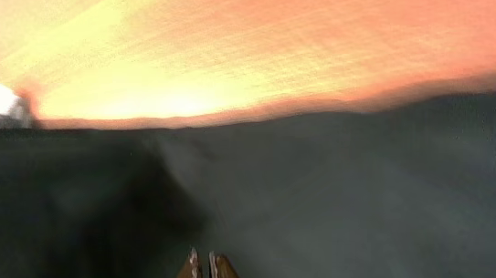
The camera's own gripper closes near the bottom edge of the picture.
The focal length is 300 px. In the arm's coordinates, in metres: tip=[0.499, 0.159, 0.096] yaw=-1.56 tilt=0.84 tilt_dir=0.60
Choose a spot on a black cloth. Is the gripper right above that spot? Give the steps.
Black cloth: pixel (347, 203)
Where the gripper would land: (305, 250)
Error right in the image: about 0.027 m
Error up in the image: about 0.028 m
Image right, in the arm's axes = (cos(yaw), sin(yaw)) = (cos(-1.56), sin(-1.56)) = (0.011, -1.000)
Image up, in the arm's axes = (-sin(yaw), cos(yaw)) = (1.000, 0.011)
Move = error right * image right + error up * image up = 0.027 * (0.011, -1.000) + 0.028 * (1.000, 0.011) = (0.028, -0.027) m
Goal = tip + move = (0.499, 0.159) + (0.028, -0.027) = (0.527, 0.132) m
Length of the move = sqrt(0.028^2 + (-0.027)^2) = 0.039 m
Lined up (within 0.02 m)? 0.039 >= 0.02, so no
